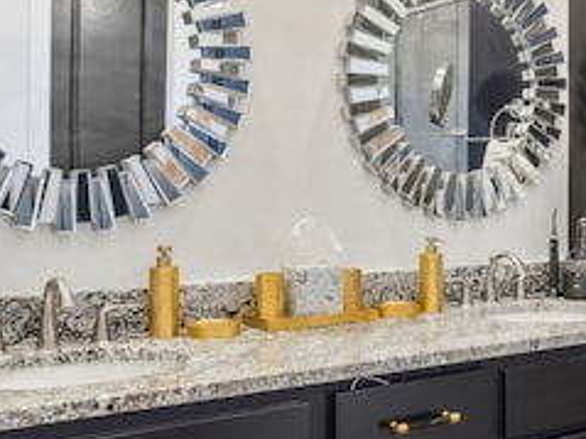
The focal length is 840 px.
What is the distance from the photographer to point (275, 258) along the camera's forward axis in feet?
7.67

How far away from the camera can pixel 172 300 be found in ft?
6.96

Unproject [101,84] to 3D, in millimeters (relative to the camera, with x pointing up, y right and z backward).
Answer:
(333, -458, -2132)

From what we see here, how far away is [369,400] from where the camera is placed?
1740 millimetres

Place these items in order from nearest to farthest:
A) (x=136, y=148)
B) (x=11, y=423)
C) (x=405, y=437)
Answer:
(x=11, y=423), (x=405, y=437), (x=136, y=148)

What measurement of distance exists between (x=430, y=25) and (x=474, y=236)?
685 millimetres

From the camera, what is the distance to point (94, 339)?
6.77 ft

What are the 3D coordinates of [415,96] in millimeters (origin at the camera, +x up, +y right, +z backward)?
(377, 381, -2540)

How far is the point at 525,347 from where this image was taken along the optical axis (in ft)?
6.31

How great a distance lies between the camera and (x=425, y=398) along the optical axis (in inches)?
71.2

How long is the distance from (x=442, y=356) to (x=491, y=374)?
15 cm

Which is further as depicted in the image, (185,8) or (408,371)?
(185,8)

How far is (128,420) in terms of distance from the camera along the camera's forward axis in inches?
60.1

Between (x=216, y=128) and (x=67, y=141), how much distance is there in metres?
0.37

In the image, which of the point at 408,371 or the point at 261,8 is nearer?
the point at 408,371

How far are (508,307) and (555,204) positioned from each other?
0.47 m

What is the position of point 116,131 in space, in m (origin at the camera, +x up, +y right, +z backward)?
(0.22, -0.42, -2.15)

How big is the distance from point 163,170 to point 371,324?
2.21ft

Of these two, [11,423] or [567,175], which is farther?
[567,175]

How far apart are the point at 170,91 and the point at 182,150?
0.51ft

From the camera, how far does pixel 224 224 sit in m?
2.27

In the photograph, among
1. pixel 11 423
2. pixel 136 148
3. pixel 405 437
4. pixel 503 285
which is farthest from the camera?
pixel 503 285

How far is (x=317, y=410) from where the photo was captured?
1.70 meters
